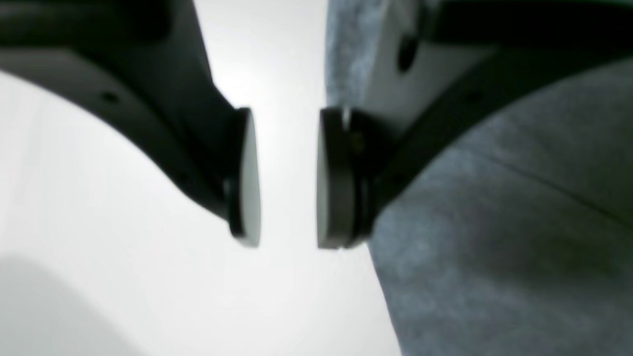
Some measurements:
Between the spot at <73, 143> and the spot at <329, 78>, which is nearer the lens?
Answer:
the spot at <329, 78>
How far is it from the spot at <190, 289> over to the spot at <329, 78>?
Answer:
approx. 7.2 in
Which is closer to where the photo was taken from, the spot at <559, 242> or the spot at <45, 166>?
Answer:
the spot at <559, 242>
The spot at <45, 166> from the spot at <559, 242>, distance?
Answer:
approx. 14.7 in
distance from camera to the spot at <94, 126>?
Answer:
approx. 10.5 in
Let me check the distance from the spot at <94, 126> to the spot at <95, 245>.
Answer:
approx. 3.9 in
